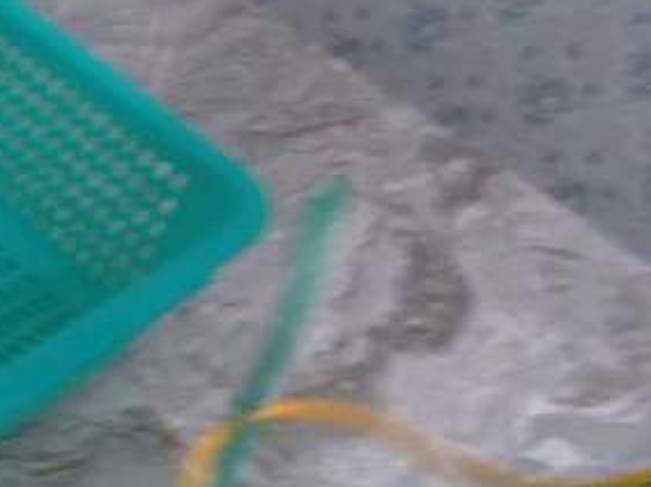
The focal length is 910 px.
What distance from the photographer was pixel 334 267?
546mm

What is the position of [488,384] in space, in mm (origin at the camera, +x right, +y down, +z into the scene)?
(90, 79, 517)

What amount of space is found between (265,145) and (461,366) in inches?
7.97

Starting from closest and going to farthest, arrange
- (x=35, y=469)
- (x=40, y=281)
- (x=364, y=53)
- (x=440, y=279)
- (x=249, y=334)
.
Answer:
1. (x=35, y=469)
2. (x=40, y=281)
3. (x=249, y=334)
4. (x=440, y=279)
5. (x=364, y=53)

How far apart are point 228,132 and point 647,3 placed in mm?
318

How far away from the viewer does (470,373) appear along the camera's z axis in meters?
0.520

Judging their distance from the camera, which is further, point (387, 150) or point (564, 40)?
point (564, 40)

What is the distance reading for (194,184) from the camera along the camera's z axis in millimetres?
406

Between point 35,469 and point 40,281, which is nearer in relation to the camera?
point 35,469

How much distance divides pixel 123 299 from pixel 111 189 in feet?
0.403

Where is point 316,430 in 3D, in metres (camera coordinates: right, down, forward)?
(-0.005, 0.093, 0.449)

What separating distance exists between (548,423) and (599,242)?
0.201m

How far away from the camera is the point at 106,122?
0.423 m

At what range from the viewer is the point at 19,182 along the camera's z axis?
45.9 cm

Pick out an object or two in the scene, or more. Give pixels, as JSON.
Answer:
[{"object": "green strand", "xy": [281, 343]}]

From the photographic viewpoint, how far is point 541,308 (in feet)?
1.932

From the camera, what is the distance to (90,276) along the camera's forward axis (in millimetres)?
452

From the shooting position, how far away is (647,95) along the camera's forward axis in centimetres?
69.8
